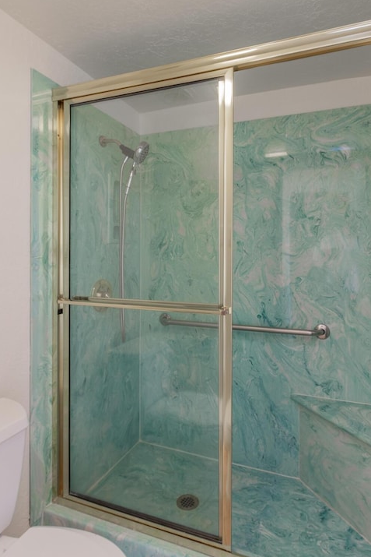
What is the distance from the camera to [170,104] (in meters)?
1.36

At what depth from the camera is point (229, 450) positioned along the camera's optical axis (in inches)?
53.9

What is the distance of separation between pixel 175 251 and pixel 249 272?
0.81 metres

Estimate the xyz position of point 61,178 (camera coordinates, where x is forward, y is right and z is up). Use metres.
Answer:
(1.61, -0.58, 0.47)

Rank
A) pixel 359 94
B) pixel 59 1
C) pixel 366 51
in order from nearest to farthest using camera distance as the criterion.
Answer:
1. pixel 59 1
2. pixel 366 51
3. pixel 359 94

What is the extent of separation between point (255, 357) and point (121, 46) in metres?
1.81

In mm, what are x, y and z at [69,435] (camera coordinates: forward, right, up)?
(1717, -541, -729)

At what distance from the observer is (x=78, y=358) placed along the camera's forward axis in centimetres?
169

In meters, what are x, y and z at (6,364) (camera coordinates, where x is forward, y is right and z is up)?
(1.45, -0.71, -0.34)

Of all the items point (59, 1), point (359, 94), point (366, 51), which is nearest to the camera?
point (59, 1)

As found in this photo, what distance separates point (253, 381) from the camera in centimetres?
212

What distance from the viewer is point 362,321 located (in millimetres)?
1876

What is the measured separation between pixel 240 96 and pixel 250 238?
867 mm

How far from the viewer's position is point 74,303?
1639 millimetres

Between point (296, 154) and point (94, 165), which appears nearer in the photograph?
point (94, 165)

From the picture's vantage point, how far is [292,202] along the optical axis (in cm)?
196

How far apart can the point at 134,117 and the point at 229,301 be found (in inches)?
34.3

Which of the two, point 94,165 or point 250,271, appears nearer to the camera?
point 94,165

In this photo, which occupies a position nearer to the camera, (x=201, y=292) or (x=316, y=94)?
(x=201, y=292)

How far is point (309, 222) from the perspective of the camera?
6.35 feet

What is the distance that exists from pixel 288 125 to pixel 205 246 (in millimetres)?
1099

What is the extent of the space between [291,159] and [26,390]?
179cm

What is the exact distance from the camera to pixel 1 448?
1193mm
